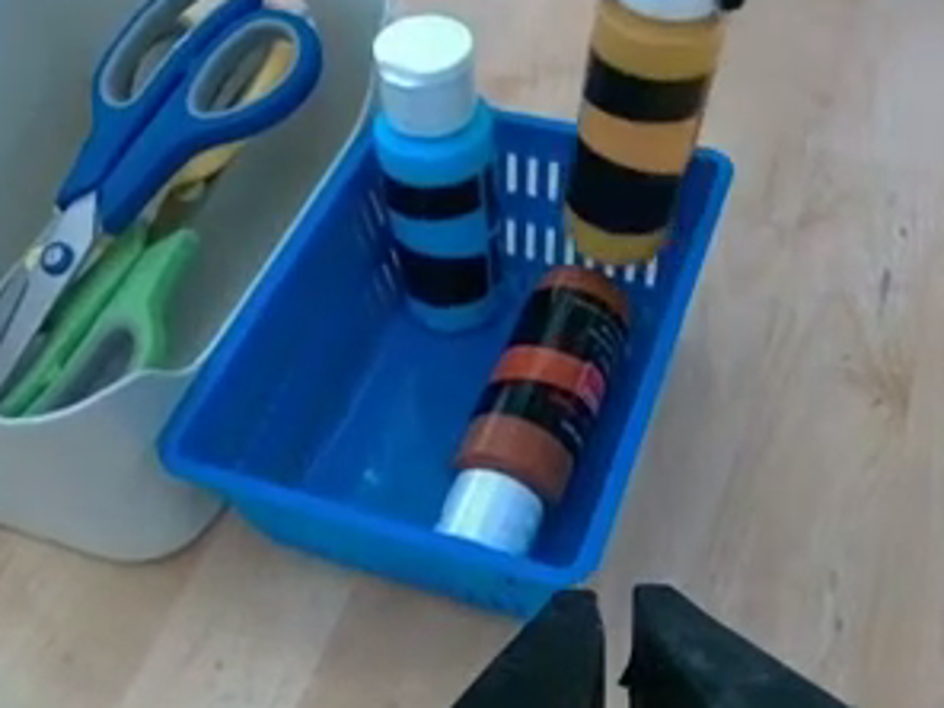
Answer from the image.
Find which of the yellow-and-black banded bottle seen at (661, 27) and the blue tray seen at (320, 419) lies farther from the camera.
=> blue tray
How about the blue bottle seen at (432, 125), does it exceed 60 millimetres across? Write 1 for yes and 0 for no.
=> 0
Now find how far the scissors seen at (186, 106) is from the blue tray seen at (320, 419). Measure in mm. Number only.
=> 107
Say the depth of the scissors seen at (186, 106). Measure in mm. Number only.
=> 322
